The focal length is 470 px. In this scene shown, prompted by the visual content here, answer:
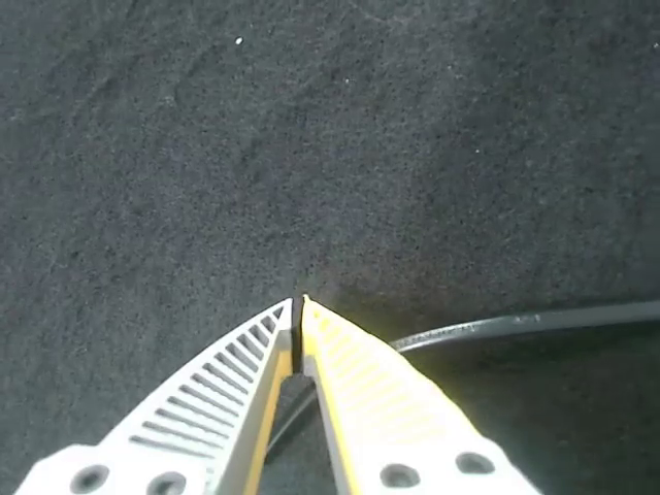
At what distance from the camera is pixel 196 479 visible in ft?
0.226

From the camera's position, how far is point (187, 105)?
0.150 metres

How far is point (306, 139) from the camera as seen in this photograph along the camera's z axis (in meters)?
0.138

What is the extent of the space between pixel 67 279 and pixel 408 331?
11.6 cm

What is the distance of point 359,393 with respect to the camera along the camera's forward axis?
91 millimetres

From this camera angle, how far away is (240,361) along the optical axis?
0.103 metres

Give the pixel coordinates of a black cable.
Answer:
(516, 322)

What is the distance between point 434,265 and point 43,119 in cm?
14.3

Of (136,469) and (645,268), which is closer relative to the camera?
(136,469)

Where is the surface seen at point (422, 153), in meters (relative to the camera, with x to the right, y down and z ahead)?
(0.028, -0.024, 0.129)

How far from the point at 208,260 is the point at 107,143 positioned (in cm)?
5.4

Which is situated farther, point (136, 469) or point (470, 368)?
point (470, 368)

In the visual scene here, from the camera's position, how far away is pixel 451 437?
0.078 m

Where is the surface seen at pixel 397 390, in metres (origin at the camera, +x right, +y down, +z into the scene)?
(0.015, 0.028, 0.090)

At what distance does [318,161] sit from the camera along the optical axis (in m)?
0.137

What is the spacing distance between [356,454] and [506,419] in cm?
6.3

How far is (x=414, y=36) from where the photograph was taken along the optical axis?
13.0 centimetres

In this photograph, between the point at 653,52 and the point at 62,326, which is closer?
the point at 653,52
